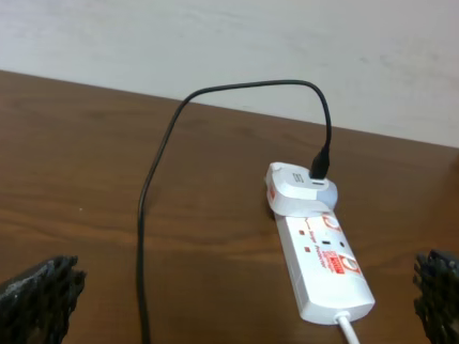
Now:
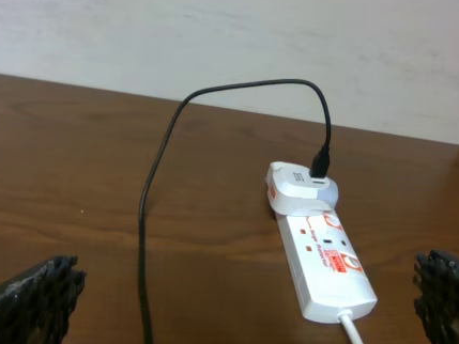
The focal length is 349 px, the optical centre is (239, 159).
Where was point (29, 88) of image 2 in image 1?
[29, 85]
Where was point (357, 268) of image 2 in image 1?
[356, 270]
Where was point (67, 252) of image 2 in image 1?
[67, 251]
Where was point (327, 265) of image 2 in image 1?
[326, 266]
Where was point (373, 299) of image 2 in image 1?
[371, 301]
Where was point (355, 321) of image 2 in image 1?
[353, 322]
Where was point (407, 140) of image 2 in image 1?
[406, 142]
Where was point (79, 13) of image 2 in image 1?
[81, 10]
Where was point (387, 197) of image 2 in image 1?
[386, 199]
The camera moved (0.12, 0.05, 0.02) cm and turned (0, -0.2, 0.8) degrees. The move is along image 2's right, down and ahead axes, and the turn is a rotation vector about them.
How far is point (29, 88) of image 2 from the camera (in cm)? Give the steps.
In image 1: (29, 85)
Lens distortion: small
Without the rotation = (29, 85) rotated by (0, 0.2, -0.8) degrees = (30, 88)
Parallax in x = 30 - 29 = 1 px, too small to triangulate
Depth: about 54.3 cm
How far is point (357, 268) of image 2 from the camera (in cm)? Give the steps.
In image 1: (356, 270)
Lens distortion: small
Without the rotation = (356, 270) rotated by (0, 0.2, -0.8) degrees = (359, 268)
Parallax in x = 359 - 357 = 2 px, too small to triangulate
Depth: about 30.8 cm
